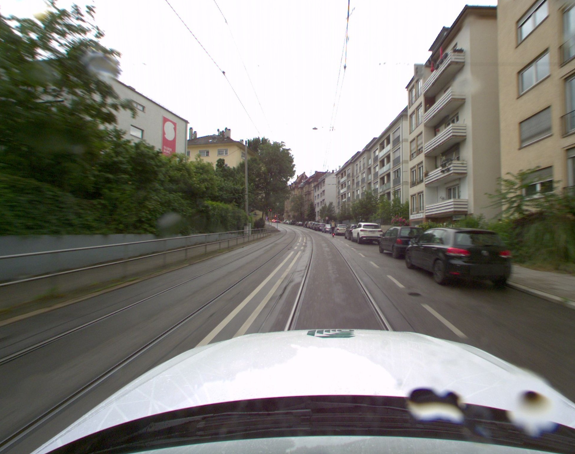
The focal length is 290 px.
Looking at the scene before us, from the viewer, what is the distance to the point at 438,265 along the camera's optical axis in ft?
22.9

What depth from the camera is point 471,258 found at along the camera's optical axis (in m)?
6.31

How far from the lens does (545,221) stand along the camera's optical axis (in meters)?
8.33

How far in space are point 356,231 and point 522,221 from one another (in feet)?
43.8

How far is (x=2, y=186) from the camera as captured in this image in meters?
8.09

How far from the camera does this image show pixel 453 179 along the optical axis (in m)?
21.1

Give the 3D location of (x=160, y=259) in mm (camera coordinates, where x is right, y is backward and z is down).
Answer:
(-4904, -12285, 1272)

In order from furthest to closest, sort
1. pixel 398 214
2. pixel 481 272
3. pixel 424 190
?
pixel 398 214 > pixel 424 190 > pixel 481 272

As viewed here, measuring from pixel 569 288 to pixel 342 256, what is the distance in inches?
305

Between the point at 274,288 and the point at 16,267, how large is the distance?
6694mm

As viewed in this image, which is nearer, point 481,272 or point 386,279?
point 481,272

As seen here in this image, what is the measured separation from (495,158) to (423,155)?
6902 millimetres

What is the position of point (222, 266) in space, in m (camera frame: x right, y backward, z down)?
(-2.21, -10.73, 1.39)

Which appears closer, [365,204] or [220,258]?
[220,258]

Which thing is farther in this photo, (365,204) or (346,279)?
(365,204)

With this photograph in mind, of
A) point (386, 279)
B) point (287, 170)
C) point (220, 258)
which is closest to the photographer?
point (386, 279)

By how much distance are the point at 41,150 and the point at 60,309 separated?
5608 millimetres

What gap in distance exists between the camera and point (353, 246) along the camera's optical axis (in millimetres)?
18038

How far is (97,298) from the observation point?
6681 mm

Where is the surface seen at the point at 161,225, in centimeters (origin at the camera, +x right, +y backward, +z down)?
(-604, -1514, -7)

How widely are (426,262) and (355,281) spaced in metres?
2.41

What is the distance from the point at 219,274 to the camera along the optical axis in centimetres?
915

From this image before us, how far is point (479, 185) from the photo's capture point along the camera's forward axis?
1838cm
